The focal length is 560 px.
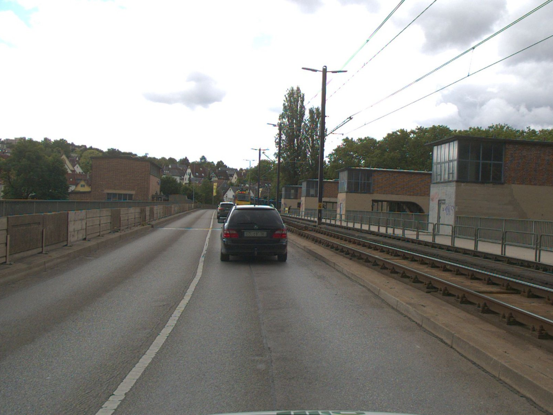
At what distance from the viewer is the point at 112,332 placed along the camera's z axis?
6712mm

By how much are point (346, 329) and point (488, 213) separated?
89.0 ft

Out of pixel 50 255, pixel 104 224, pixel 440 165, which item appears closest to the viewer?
pixel 50 255

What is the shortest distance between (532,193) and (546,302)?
25343 millimetres

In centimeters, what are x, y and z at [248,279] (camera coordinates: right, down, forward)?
(-57, 142, 1154)

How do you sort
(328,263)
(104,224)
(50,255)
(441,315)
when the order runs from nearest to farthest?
(441,315) → (50,255) → (328,263) → (104,224)

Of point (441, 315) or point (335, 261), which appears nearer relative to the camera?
point (441, 315)

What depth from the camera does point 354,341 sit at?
6382mm

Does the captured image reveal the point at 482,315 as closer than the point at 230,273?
Yes

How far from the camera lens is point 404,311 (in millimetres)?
8080

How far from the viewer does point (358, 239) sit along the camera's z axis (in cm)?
2195

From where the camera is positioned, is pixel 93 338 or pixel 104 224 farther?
pixel 104 224

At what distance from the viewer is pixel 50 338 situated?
21.1 ft

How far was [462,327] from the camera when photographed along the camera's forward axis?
640 cm

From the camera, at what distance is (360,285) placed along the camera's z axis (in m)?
10.6

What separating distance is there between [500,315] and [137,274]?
736 centimetres

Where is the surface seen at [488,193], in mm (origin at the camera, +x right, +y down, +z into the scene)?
(12128, -748, 31626)

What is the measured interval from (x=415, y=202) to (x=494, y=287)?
51841 mm

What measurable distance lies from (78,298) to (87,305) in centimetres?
66

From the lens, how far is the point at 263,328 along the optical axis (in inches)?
278

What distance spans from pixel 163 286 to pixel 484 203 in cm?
2537

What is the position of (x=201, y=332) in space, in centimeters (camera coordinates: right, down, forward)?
(-91, 144, 677)

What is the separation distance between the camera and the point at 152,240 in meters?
21.4
